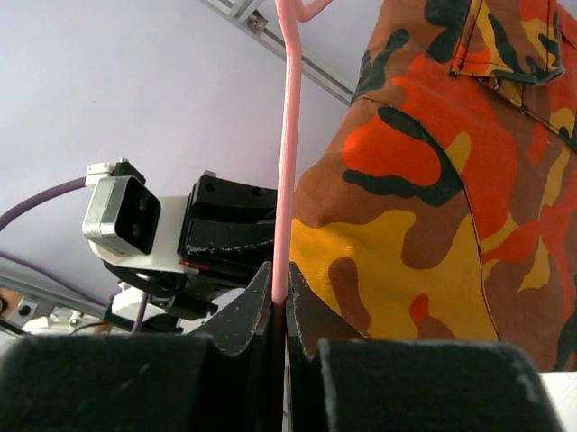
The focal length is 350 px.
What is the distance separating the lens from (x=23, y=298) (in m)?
0.784

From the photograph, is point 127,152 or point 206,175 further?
point 127,152

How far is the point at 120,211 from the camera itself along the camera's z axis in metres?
0.205

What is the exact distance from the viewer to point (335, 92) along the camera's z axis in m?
0.768

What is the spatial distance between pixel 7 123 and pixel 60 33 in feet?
0.663

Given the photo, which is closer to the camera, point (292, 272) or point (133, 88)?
point (292, 272)

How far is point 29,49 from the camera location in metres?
0.637

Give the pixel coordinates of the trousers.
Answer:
(433, 180)

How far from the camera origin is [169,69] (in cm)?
70.5

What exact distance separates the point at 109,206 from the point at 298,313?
162 millimetres

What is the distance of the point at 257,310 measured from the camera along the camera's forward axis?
91mm

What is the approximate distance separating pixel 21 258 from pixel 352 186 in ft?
2.806

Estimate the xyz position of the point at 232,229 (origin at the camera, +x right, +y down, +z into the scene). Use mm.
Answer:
(-37, 7, 231)

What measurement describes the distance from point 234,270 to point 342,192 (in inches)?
3.63

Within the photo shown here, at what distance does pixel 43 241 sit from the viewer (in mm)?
773

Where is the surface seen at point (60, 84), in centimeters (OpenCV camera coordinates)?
(-43.6, -25.9, 66.9)

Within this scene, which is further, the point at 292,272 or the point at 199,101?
the point at 199,101

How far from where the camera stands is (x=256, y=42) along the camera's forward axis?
722 mm
